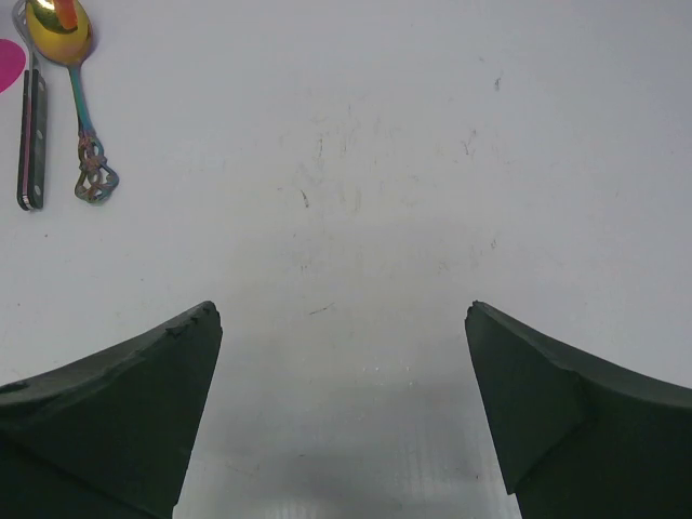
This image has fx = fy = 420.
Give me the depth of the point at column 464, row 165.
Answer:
24.5cm
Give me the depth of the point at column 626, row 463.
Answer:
6.6cm
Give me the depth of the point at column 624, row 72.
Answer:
27.3cm
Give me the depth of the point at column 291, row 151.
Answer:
25.7cm
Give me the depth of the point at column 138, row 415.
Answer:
9.1cm
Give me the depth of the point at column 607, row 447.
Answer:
7.1cm
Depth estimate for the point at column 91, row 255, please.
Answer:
23.0cm
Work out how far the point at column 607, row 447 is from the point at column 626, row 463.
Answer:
0.5cm
